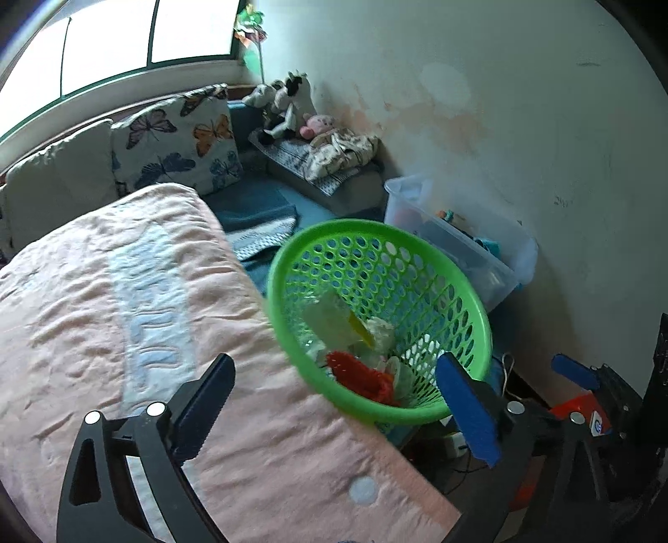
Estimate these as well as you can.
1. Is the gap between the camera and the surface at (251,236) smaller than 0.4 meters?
No.
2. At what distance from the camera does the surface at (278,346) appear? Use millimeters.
211 millimeters.
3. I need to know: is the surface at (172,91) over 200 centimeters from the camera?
No.
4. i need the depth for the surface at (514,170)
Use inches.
23 inches.
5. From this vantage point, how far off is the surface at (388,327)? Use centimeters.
42 centimeters.
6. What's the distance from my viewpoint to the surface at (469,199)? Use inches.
29 inches.
